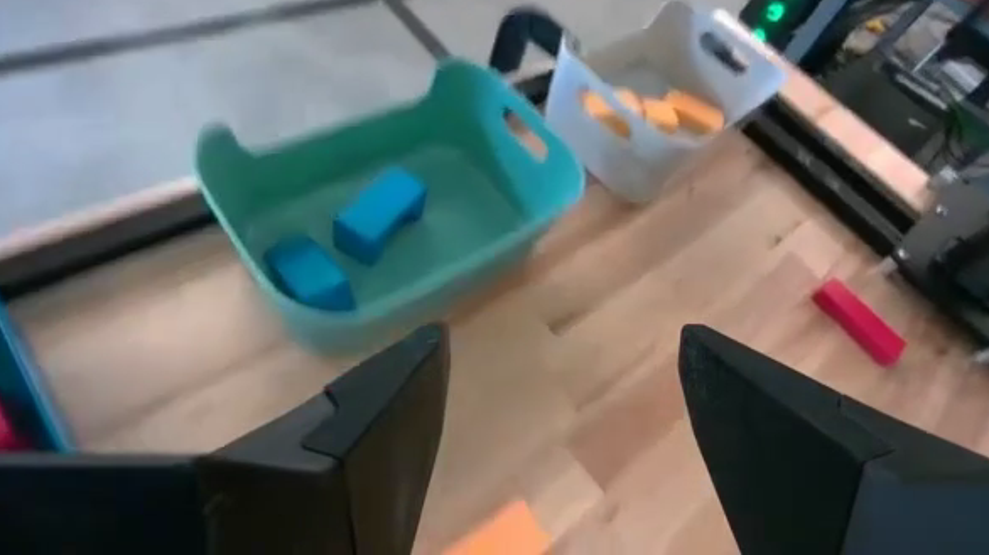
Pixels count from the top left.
Q1. Do you know how far the fingertips are from the blue bar block at (389, 206)? Answer in inches. Reply in plain English.
A1. My estimate: 10.3 inches.

Q2. Distance from the end of the fingers to the teal bin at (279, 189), please. Answer in inches. Reply in plain English.
A2. Around 11.8 inches, I'd say.

Q3. remaining gripper advance to the red block at (837, 302)? Answer in inches. Reply in plain English.
A3. Looks like 11.9 inches.

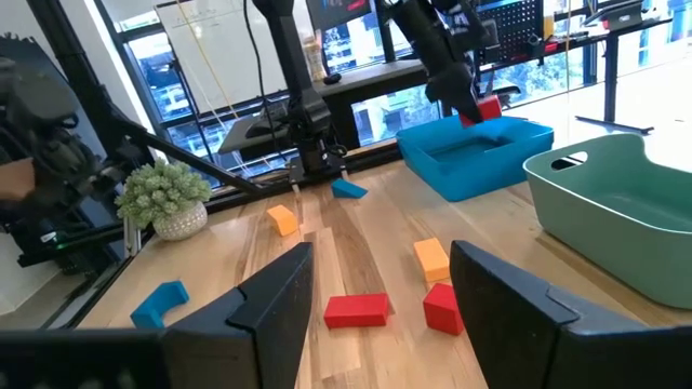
Q4. Do you know how far the fingertips are from the blue bin at (495, 150)? Answer in inches. Reply in plain English.
A4. My estimate: 17.4 inches.

Q5. Distance from the end of the fingers to the teal bin at (603, 223), please. Answer in inches. Reply in plain English.
A5. Around 10.6 inches, I'd say.

Q6. remaining gripper advance to the red cube at (443, 318)? Answer in inches. Reply in plain English.
A6. Looks like 5.9 inches.

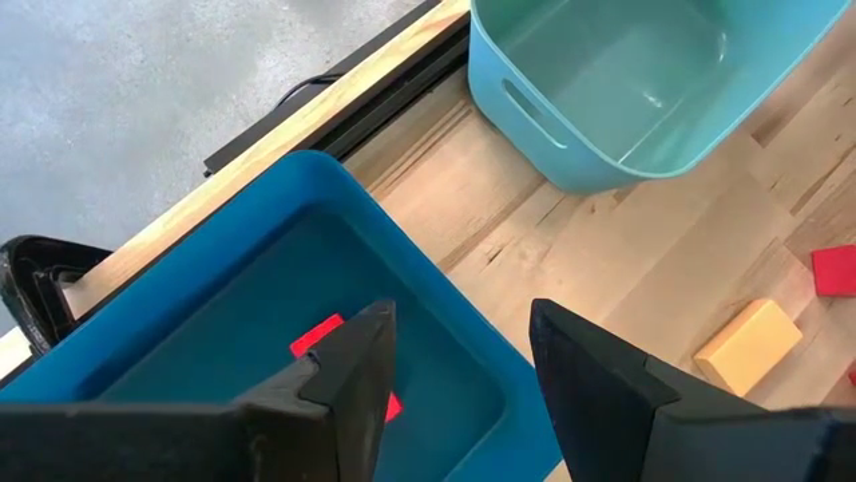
Q7. Do you know how far the fingertips are from the orange block at (759, 336)? Answer in inches. Reply in plain English.
A7. My estimate: 9.7 inches.

Q8. Distance from the end of the fingers to the blue bin at (298, 255), please. Answer in inches. Reply in plain English.
A8. Around 6.8 inches, I'd say.

Q9. remaining gripper advance to the red block at (833, 261)? Answer in inches. Reply in plain English.
A9. Looks like 6.3 inches.

